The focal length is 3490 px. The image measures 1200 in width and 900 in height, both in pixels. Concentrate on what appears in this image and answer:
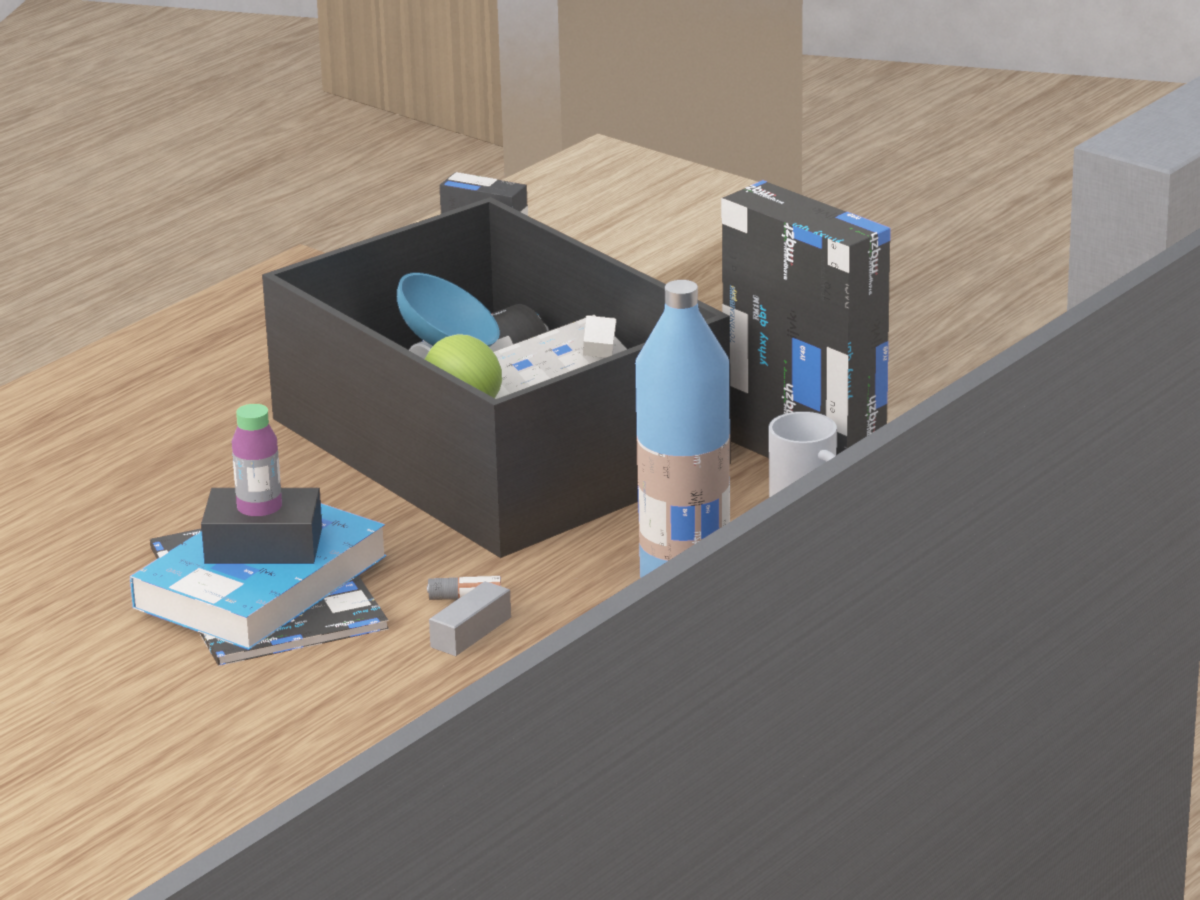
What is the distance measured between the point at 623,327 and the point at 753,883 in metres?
0.893

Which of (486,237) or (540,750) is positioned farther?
(486,237)

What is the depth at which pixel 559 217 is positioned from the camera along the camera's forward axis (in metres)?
5.109

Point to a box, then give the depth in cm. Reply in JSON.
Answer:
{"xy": [804, 314], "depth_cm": 350.1}

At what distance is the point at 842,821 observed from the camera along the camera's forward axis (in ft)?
9.909

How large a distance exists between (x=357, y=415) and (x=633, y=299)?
314 millimetres

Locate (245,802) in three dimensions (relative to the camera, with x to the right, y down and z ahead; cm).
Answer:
(-31.2, 31.0, 307.2)

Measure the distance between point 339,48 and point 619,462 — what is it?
3526 mm

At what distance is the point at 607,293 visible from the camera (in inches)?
144.65

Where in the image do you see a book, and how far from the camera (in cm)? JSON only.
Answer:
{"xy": [255, 589], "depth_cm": 331.1}

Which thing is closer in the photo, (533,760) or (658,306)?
(533,760)

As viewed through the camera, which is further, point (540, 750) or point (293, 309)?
point (293, 309)

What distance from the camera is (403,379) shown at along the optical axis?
348.5 centimetres

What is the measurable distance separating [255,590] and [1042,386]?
77.7cm

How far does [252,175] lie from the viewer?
6.612 metres

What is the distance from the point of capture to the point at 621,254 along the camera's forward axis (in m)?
4.989

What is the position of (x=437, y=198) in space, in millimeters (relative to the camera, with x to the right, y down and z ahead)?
(-302, -468, 6496)

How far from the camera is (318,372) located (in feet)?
11.863

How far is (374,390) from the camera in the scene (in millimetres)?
3537
